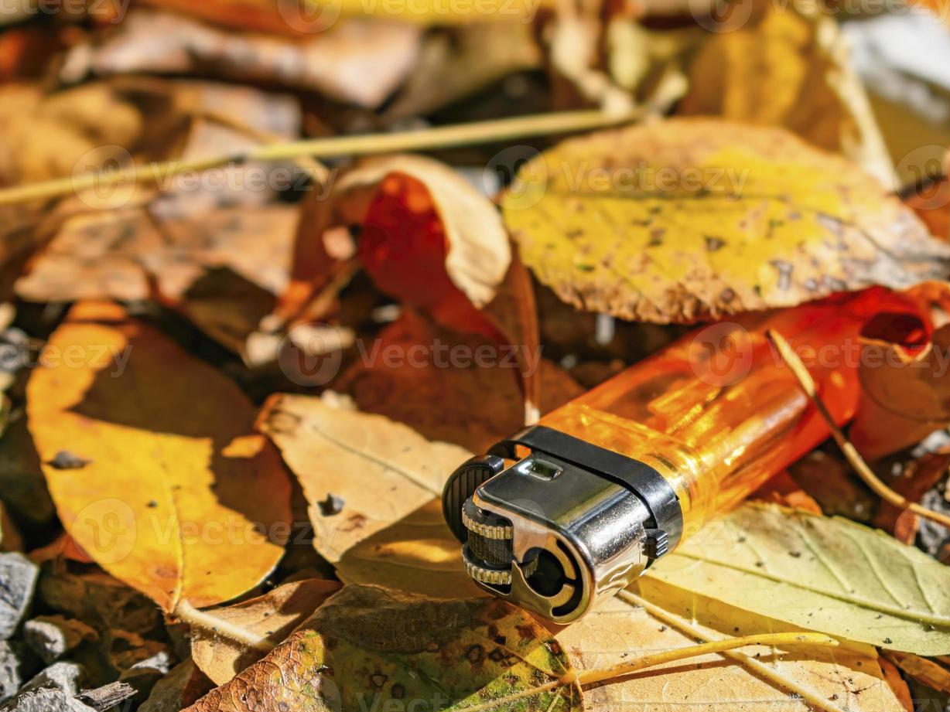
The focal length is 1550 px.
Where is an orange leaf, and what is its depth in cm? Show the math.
Position in the image: (155, 461)
Opposite edges: (59, 327), (248, 588)
Size in the image = sqrt((248 - 59)**2 + (588 - 327)**2) = 322 px
Real size ~ 4.3 cm
Depth = focal length * real size / size in the image = 1550 * 4.3 / 322 = 20.7 cm
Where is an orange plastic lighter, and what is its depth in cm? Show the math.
Position in the image: (655, 452)
Opposite edges: (467, 571), (907, 299)
Size in the image = sqrt((907 - 467)**2 + (571 - 299)**2) = 517 px
Real size ~ 6.1 cm
Depth = focal length * real size / size in the image = 1550 * 6.1 / 517 = 18.3 cm
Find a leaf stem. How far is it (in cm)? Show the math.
Position in the image: (696, 652)
Opposite edges: (562, 677), (830, 636)
Size in the image = sqrt((830 - 562)**2 + (677 - 636)**2) = 271 px
Real size ~ 3.1 cm
Depth = focal length * real size / size in the image = 1550 * 3.1 / 271 = 17.7 cm
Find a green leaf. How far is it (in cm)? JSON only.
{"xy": [822, 581], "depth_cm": 18.8}
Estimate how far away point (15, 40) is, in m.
0.277
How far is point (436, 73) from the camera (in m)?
0.275
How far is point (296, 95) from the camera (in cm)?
27.1
